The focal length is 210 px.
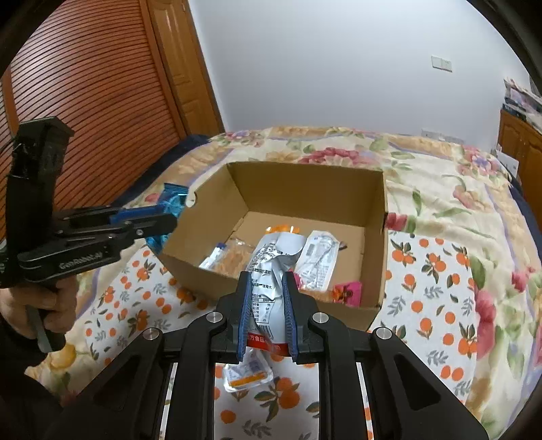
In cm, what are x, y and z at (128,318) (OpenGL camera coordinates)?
(-26.7, -18.3, -31.3)

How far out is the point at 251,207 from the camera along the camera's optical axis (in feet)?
1.550

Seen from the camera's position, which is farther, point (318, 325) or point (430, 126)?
point (430, 126)

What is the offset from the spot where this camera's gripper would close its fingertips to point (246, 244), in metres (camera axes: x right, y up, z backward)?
(-0.037, -0.001, -0.269)

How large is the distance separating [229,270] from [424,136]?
173.0cm

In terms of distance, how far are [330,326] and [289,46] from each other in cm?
177.9

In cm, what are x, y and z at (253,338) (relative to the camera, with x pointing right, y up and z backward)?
(-0.6, -6.0, -9.7)

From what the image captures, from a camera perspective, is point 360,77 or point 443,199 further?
point 360,77

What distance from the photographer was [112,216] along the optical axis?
16.0 cm

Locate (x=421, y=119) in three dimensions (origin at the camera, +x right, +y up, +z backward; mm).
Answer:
(1189, 798, -1107)

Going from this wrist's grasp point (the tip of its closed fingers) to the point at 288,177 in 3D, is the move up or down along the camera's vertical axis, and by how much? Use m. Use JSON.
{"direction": "up", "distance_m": 0.123}

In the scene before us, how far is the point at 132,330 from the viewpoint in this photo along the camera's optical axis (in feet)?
0.959

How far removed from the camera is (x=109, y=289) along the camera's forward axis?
0.372 metres

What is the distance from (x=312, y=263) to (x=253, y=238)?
0.462 feet

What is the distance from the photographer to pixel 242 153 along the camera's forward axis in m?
0.813

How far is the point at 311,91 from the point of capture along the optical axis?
1375mm

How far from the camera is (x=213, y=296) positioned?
0.296 metres

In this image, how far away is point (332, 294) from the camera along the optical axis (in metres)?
0.269

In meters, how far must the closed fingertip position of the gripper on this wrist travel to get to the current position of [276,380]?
0.184

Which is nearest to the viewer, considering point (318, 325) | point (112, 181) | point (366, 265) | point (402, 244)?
point (318, 325)

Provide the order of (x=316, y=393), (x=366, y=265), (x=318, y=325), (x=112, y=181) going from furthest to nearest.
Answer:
(x=112, y=181) → (x=366, y=265) → (x=316, y=393) → (x=318, y=325)

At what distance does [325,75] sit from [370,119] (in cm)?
48.5

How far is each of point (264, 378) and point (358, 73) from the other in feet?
5.657

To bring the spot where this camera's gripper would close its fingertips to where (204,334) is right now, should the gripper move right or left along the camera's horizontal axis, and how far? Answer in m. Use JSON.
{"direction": "left", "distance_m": 0.023}

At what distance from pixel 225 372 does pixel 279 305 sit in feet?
0.690

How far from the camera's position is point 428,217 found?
1.240ft

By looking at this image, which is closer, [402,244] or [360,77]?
[402,244]
